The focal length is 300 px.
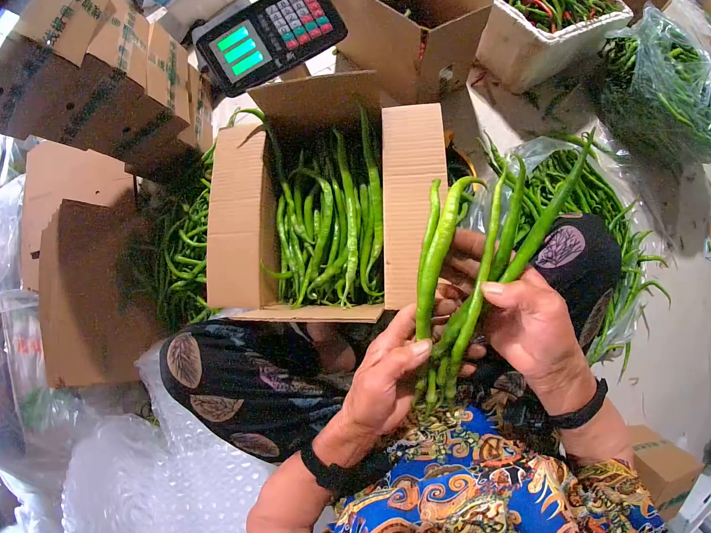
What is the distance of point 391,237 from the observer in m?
0.389

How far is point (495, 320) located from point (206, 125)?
890 millimetres

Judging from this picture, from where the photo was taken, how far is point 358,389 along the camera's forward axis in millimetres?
251

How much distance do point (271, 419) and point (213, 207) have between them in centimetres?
31.4

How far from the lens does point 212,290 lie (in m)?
0.413

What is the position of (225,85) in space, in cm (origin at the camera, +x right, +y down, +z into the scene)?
(-23.9, -32.7, 43.8)

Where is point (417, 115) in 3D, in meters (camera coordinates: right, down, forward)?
(0.083, -0.214, 0.383)

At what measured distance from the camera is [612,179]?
0.572m

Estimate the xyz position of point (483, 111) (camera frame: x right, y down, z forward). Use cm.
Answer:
(32.3, -40.9, 66.2)

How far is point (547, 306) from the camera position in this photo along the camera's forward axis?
0.624 feet

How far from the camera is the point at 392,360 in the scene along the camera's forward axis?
24.2cm

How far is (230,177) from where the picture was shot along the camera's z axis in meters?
0.423

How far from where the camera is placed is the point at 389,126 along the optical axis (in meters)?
0.398

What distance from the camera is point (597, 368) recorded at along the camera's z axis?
1.912 ft
